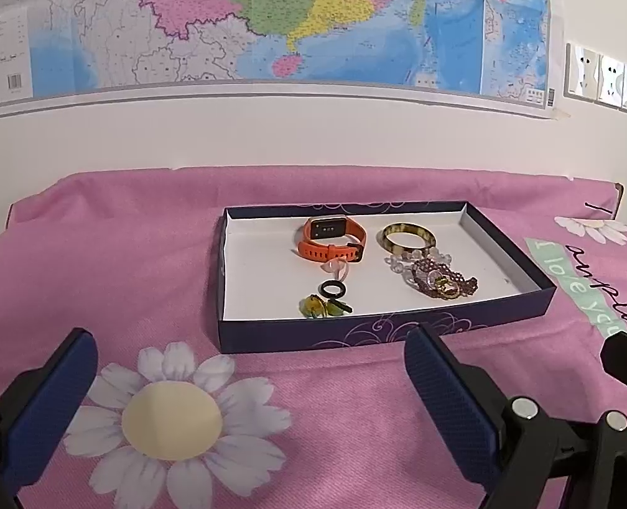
### Which is nearer to us in this shot, the shallow dark blue box at x=377, y=326 or point x=240, y=8?
the shallow dark blue box at x=377, y=326

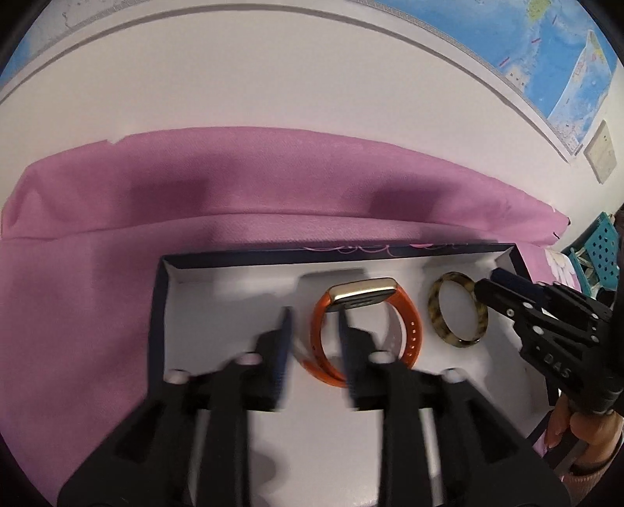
### Which is nearer to us in this shot, the dark blue box at x=157, y=312 or the orange watch at x=408, y=323?
the dark blue box

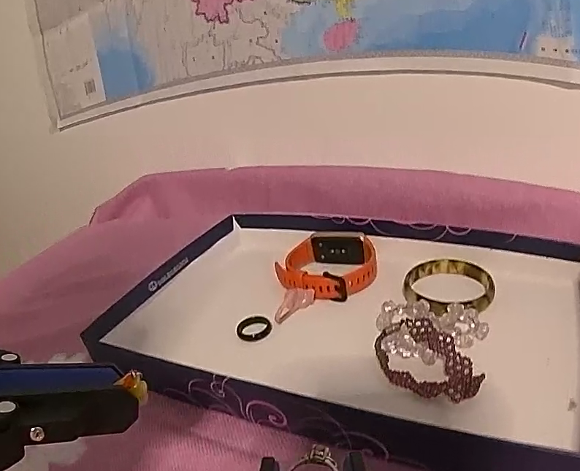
### Which is nearer to us in this shot, point x=398, y=258 or point x=269, y=9?
point x=398, y=258

